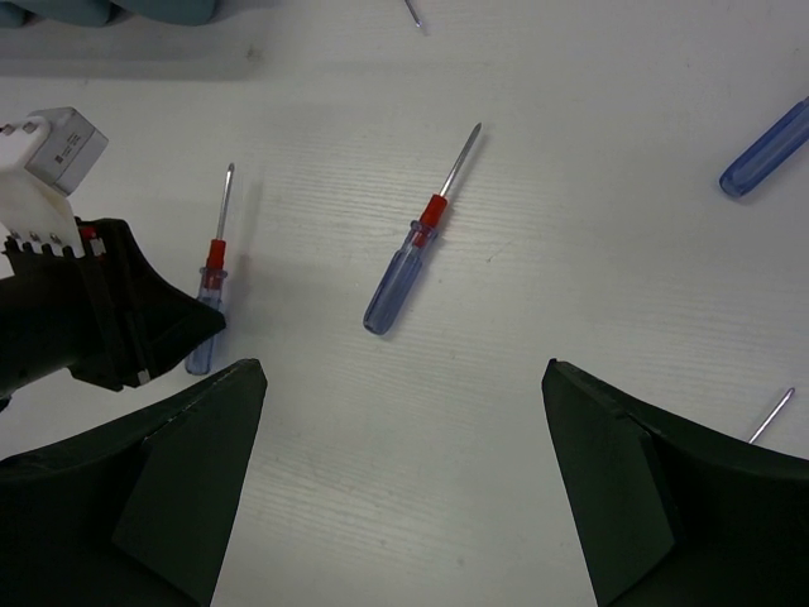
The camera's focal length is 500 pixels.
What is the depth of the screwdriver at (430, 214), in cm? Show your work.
Real size ≈ 16.0 cm
Opposite edges: (372, 332), (475, 125)
Apparent size = √((475 - 372)² + (332 - 125)²) = 231 px
Distance = focal length · real size / apparent size = 500 · 16.0 / 231 = 34.6 cm
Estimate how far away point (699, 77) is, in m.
0.301
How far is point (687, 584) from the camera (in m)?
0.073
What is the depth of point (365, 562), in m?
0.333
